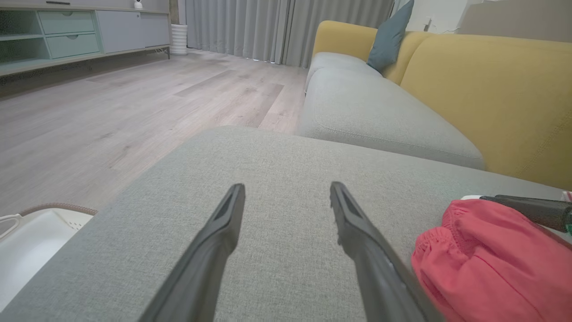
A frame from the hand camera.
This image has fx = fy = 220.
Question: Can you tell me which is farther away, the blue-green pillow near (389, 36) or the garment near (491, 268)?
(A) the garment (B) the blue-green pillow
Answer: B

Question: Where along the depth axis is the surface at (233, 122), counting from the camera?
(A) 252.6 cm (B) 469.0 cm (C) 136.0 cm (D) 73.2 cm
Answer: C

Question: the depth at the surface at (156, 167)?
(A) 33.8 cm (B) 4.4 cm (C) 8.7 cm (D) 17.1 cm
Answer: A

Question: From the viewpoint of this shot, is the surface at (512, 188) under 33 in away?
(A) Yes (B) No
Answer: A

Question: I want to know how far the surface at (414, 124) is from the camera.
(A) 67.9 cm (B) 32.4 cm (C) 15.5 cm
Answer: A

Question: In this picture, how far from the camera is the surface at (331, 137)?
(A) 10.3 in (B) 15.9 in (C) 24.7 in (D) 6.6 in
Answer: C

